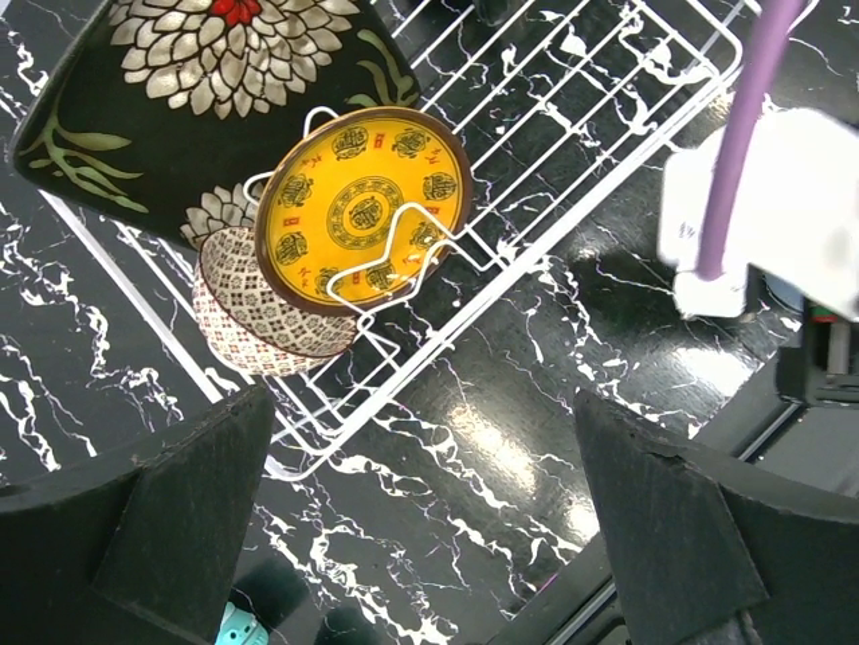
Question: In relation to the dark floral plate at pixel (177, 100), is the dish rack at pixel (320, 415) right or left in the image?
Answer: right

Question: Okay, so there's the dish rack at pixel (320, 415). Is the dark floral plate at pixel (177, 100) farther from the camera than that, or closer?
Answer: closer

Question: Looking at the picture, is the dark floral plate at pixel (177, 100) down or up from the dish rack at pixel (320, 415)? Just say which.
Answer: up

